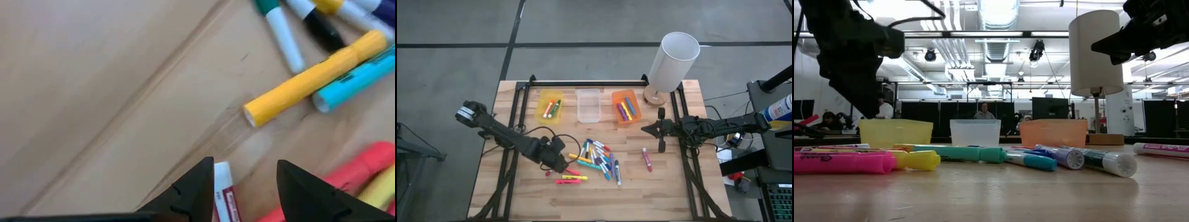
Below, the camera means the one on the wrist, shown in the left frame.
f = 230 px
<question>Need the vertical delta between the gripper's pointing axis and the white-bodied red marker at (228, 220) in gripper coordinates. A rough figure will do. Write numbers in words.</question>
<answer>Two inches down</answer>
